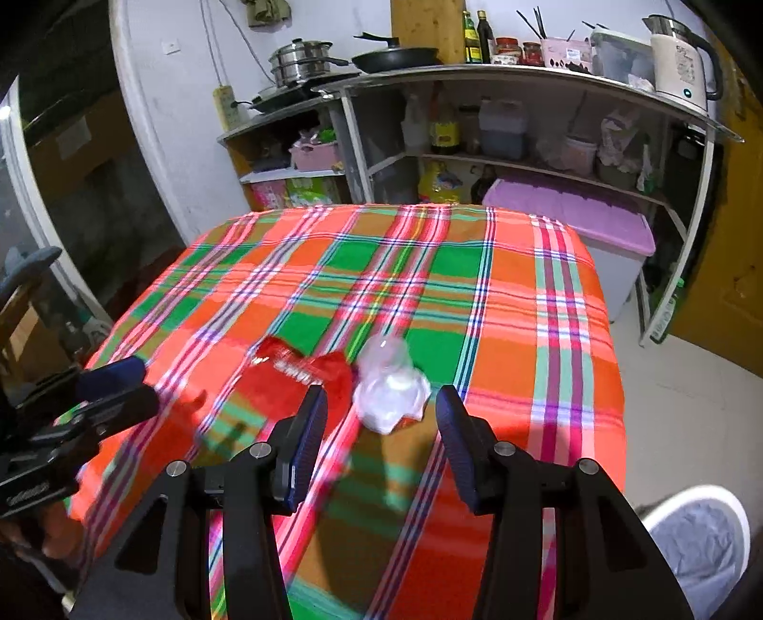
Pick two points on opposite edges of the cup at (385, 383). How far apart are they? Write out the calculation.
True size ≈ 4.4 cm
Edge pixels: (352, 403), (415, 366)
Size in the image = √((415 − 352)² + (403 − 366)²) = 73 px
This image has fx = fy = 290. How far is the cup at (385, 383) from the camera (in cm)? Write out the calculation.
Distance from the camera = focal length × true size ÷ size in the image = 290 × 4.4 ÷ 73 = 17.5 cm
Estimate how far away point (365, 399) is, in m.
0.17
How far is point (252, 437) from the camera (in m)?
0.17
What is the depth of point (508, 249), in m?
0.26
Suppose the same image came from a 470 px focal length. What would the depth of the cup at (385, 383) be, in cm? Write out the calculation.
Distance from the camera = focal length × true size ÷ size in the image = 470 × 4.4 ÷ 73 = 28.3 cm
